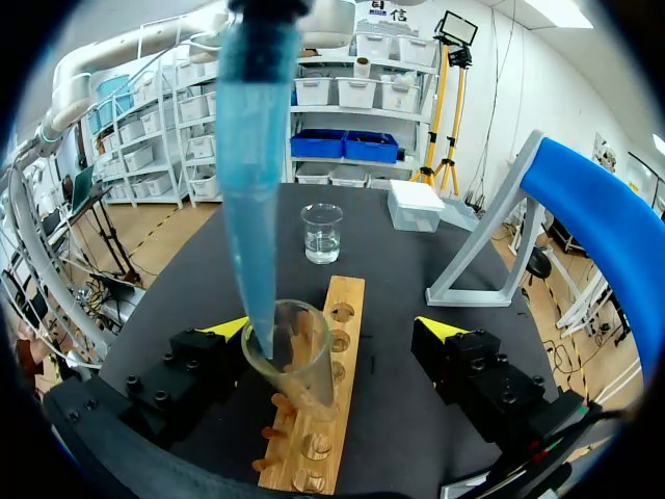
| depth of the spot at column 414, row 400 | 0.2 meters |
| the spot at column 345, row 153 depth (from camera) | 1.6 meters |
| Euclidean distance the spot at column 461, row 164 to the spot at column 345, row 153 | 1.4 meters |
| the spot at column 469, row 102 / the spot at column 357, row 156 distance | 1.4 meters |
